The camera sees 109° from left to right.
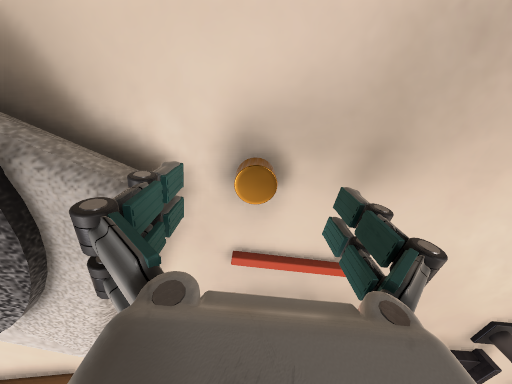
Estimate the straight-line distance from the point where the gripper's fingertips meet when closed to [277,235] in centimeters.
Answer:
10.3

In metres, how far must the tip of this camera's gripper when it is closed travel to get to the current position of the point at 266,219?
0.081

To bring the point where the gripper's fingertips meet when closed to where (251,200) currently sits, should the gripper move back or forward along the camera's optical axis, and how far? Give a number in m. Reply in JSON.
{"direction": "forward", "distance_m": 0.035}

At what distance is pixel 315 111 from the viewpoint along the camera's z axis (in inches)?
6.77

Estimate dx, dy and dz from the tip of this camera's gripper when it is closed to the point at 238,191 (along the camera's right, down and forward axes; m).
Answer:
(-0.020, -0.009, 0.030)

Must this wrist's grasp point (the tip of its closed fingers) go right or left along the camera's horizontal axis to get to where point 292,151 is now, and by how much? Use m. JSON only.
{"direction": "right", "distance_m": 0.034}

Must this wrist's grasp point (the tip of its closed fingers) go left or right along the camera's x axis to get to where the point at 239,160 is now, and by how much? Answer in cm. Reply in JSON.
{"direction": "left", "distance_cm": 2.0}

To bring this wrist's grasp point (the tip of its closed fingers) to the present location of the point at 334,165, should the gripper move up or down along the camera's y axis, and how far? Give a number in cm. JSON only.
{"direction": "up", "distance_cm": 3.6}

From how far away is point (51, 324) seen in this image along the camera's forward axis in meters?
0.222

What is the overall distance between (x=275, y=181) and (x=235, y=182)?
0.038m

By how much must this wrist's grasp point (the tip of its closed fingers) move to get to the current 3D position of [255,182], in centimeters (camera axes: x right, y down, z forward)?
(-0.4, -1.7, 2.6)

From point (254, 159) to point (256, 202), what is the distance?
43mm

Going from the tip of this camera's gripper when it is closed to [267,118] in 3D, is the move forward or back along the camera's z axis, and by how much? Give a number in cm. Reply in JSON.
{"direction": "forward", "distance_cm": 2.6}

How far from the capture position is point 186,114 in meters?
0.172

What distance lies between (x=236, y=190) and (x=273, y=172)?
0.040 meters

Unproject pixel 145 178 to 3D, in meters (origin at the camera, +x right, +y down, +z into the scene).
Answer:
(-0.060, -0.007, 0.100)

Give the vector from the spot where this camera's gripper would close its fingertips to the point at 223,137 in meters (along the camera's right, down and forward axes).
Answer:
(-0.035, -0.062, 0.033)

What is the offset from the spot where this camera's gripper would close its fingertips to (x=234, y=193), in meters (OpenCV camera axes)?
(-0.028, -0.006, 0.060)

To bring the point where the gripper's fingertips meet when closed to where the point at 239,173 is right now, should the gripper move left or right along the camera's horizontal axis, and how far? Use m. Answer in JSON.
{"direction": "left", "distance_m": 0.018}

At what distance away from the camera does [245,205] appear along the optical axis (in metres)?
0.216
